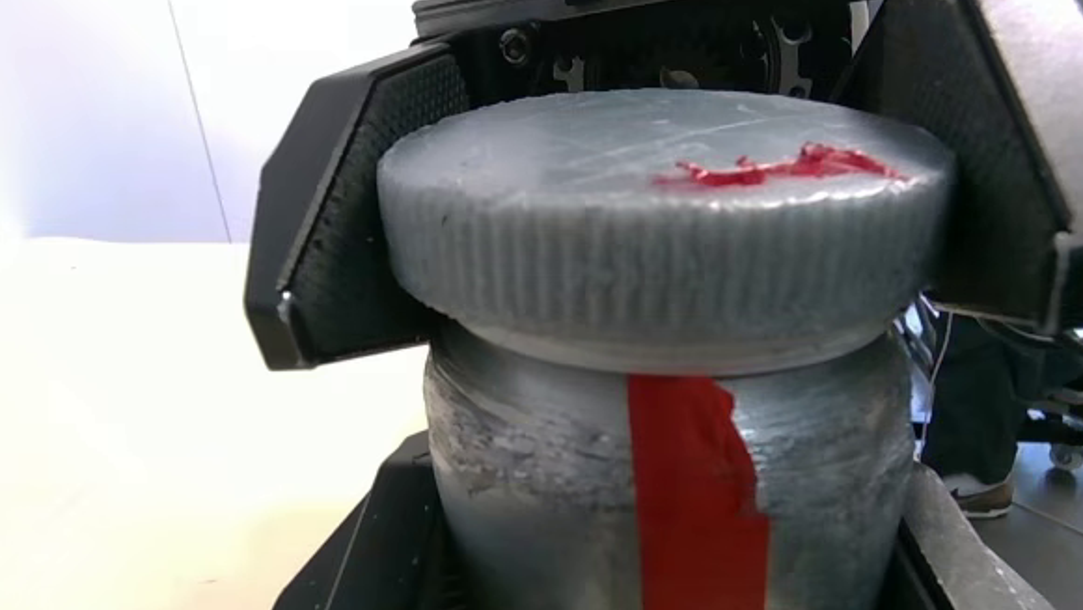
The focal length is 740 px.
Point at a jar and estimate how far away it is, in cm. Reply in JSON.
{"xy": [671, 581], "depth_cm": 6.0}
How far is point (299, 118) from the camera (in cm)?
6.6
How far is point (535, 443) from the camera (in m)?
0.06
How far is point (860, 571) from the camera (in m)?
0.06
